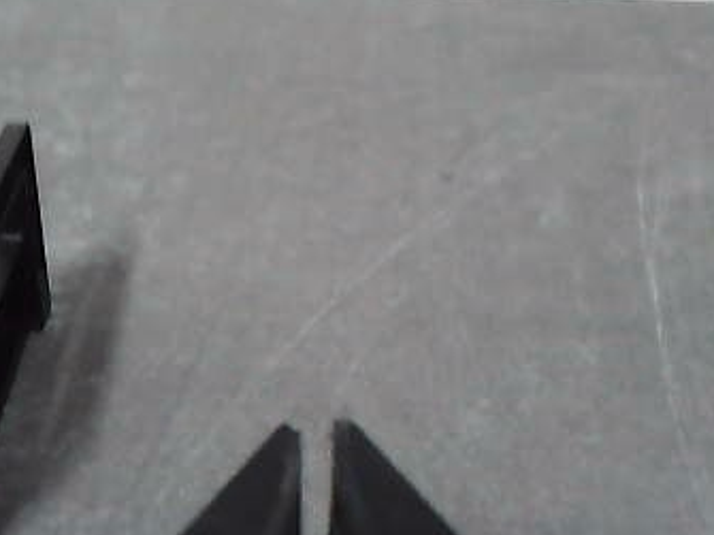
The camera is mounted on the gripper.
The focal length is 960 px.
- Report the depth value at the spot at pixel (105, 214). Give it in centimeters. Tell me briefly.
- The spot at pixel (105, 214) sits 41.7 centimeters from the camera.
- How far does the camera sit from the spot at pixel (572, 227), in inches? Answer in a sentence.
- From the lens, the spot at pixel (572, 227) is about 17.3 inches away.
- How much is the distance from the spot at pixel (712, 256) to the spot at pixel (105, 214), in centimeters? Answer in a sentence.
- The segment joining the spot at pixel (712, 256) and the spot at pixel (105, 214) has a length of 26.7 centimeters.
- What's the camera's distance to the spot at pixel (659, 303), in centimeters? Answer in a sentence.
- In this image, the depth of the spot at pixel (659, 303) is roughly 39.6 centimeters.
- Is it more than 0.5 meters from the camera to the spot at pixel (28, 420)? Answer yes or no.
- no
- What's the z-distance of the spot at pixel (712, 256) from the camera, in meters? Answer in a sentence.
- From where the picture was taken, the spot at pixel (712, 256) is about 0.429 meters away.
